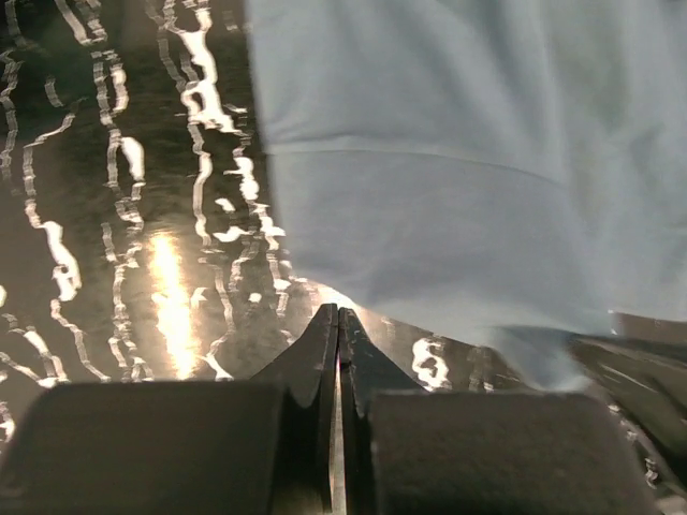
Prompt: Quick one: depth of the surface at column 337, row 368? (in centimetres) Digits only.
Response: 9.1

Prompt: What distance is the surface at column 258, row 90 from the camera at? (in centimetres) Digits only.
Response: 27.3

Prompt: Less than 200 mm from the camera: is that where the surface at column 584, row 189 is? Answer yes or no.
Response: No

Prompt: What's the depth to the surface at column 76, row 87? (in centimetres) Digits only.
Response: 25.3

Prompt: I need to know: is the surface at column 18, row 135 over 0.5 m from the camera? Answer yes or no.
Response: No

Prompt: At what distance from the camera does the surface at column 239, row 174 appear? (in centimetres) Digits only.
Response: 28.1

